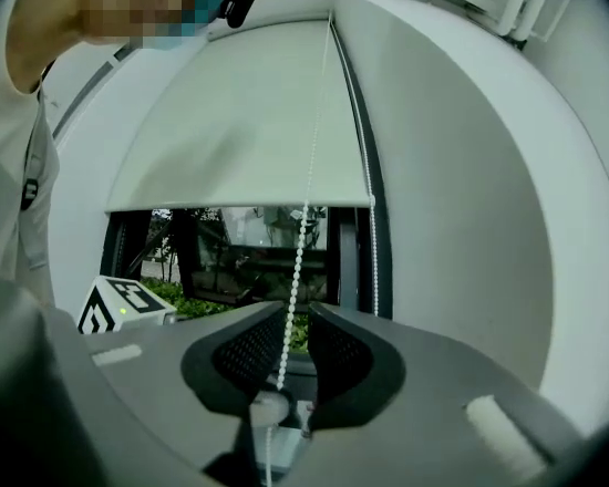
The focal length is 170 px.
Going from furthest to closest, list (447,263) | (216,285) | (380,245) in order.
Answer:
(216,285) → (380,245) → (447,263)

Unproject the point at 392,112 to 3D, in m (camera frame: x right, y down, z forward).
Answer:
(0.145, -0.208, 0.204)

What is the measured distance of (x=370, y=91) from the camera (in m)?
0.272

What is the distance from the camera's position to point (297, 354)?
306 mm

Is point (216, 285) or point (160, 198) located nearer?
point (160, 198)

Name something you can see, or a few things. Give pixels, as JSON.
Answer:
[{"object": "small white connector", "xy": [266, 405]}]

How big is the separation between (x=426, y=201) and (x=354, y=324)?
169 millimetres

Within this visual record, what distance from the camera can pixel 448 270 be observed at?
5.11 inches

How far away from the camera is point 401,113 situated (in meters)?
0.180

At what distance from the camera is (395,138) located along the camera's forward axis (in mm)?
215

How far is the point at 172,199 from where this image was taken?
28.1 cm

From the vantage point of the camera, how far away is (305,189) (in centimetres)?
28.0

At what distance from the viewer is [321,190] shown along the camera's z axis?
279 millimetres

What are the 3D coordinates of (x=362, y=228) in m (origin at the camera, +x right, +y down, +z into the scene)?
(0.110, -0.027, 0.308)

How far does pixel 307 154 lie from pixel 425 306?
304mm

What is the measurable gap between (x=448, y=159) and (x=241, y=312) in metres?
0.206

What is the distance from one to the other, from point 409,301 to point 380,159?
9.93 inches

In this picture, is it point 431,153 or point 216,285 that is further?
point 216,285
